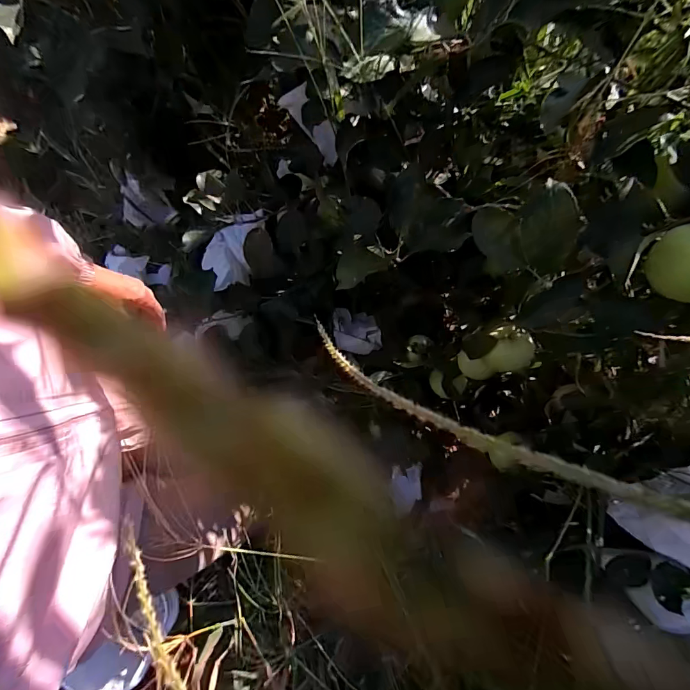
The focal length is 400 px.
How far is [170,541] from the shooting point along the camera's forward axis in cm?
36.9

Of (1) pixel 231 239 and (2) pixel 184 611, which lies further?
(1) pixel 231 239

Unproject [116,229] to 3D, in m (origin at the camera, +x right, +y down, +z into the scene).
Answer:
(-0.583, -0.295, 1.010)

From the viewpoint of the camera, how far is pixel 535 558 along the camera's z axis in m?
0.505

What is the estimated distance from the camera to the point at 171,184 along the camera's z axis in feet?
3.100

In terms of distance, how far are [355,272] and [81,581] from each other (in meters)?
0.376

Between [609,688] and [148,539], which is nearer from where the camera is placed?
[148,539]

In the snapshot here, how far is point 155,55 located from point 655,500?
949 mm

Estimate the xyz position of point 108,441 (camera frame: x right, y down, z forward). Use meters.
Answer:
(-0.158, 0.065, 0.265)

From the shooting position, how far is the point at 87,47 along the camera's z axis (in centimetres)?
66.8

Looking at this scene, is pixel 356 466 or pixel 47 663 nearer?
pixel 47 663

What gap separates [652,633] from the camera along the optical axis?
0.475m

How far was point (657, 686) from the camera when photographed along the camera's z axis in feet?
1.435

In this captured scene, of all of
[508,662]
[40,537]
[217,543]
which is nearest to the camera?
[40,537]

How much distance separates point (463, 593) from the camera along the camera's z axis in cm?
50.8

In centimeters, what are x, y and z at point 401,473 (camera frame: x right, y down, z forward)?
(12.9, 29.5, 90.9)

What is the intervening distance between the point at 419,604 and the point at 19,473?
0.503 metres

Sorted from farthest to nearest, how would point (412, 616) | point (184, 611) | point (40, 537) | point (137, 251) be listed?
point (137, 251), point (184, 611), point (412, 616), point (40, 537)

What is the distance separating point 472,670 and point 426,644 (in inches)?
2.29

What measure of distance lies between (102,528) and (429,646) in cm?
40.8

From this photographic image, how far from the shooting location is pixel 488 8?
391 millimetres

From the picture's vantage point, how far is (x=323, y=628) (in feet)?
1.677

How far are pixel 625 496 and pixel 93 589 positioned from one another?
50.6 centimetres
